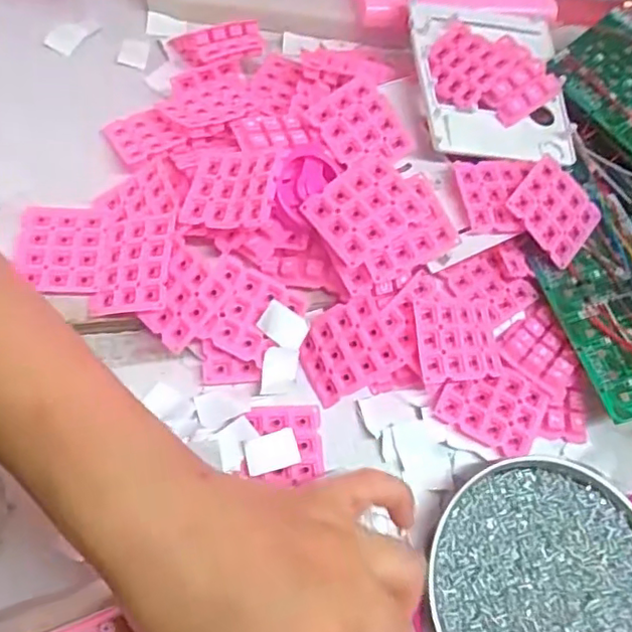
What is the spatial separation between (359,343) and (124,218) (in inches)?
6.39

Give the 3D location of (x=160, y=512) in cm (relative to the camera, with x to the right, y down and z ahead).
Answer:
(-5.5, 7.0, 22.0)

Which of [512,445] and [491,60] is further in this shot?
[491,60]

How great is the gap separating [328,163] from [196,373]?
0.495ft

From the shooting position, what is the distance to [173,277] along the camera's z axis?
357 millimetres

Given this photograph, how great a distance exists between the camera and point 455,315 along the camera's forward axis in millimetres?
373

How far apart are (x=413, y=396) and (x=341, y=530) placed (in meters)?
0.148

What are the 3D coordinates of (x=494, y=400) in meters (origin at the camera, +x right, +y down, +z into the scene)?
(0.108, 0.051, 0.374)

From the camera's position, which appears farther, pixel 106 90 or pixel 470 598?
pixel 106 90

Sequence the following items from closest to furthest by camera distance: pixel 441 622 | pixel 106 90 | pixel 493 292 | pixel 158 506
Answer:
pixel 158 506 → pixel 441 622 → pixel 493 292 → pixel 106 90

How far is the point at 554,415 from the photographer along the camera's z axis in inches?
15.05

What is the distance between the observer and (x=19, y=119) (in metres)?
0.430

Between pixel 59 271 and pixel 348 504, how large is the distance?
0.220 m

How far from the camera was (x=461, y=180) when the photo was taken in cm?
40.1

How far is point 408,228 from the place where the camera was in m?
0.359

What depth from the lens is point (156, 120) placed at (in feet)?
1.383

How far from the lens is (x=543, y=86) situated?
42.5cm

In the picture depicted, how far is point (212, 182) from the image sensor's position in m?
0.375

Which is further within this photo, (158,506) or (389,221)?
(389,221)

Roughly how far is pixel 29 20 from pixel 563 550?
1.683ft

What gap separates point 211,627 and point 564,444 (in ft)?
0.841

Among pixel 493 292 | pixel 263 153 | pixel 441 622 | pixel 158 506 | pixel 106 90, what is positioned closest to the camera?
pixel 158 506

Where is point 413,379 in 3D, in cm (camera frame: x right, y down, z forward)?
(6.0, 4.0, 38.4)
